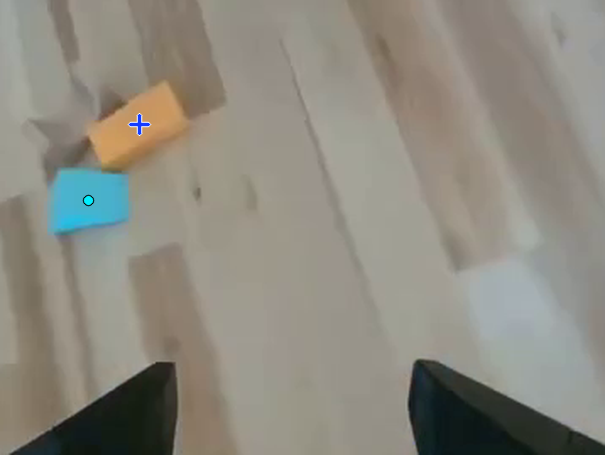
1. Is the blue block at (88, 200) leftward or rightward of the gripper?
left
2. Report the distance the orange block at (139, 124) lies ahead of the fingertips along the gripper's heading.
25.8 centimeters
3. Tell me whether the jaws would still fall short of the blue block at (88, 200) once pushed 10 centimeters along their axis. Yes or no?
yes
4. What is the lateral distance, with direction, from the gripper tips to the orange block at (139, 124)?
left: 7.5 centimeters
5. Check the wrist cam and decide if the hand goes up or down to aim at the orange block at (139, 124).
up
